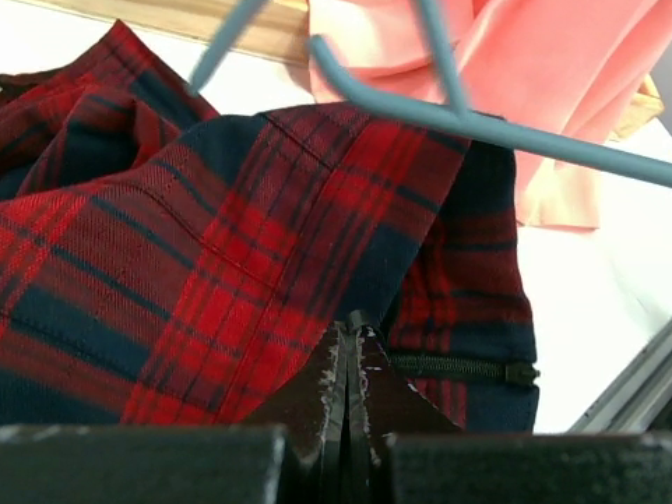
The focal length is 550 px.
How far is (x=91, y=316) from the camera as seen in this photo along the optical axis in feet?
0.578

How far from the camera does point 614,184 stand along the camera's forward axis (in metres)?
0.534

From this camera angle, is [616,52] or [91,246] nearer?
[91,246]

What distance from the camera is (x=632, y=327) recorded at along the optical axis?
0.458m

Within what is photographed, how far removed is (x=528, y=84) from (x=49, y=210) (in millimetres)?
277

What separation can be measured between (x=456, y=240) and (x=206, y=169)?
0.304ft

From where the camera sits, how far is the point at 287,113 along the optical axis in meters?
0.199

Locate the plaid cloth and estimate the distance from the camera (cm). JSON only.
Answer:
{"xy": [182, 267], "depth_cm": 19.1}

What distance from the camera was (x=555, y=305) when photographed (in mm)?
428

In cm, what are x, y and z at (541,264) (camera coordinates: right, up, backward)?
(16.6, -1.0, -43.9)

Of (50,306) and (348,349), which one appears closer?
(348,349)

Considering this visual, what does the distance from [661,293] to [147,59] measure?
47.0 centimetres

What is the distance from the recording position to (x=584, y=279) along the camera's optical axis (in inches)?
17.90

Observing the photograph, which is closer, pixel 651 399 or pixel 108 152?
pixel 108 152

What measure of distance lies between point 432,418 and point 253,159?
13.4 centimetres

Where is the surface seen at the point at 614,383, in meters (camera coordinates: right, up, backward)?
(0.221, -0.104, -0.424)

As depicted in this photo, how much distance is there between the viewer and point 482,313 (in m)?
0.202

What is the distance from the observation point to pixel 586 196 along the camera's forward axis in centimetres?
47.2
